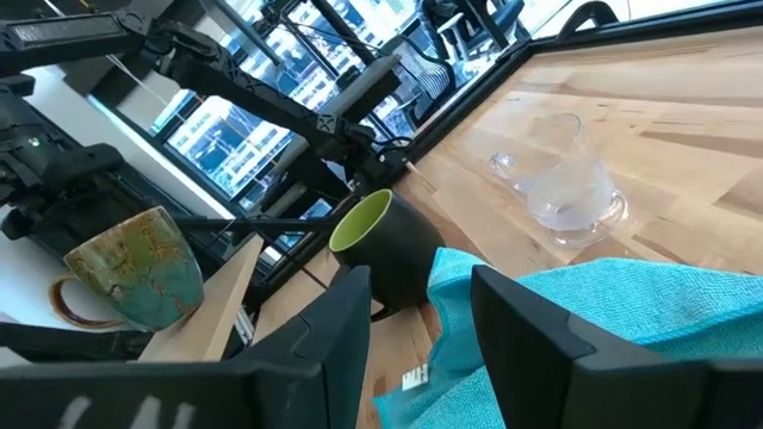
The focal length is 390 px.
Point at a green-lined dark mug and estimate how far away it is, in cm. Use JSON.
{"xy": [385, 238], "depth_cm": 36.1}
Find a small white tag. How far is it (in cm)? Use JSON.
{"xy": [417, 375], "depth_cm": 32.0}
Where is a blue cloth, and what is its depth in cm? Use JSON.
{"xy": [682, 309], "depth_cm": 19.8}
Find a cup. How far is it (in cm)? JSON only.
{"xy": [134, 262], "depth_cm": 38.1}
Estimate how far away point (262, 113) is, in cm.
63.7
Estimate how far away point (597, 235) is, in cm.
30.5
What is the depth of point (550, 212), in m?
0.314
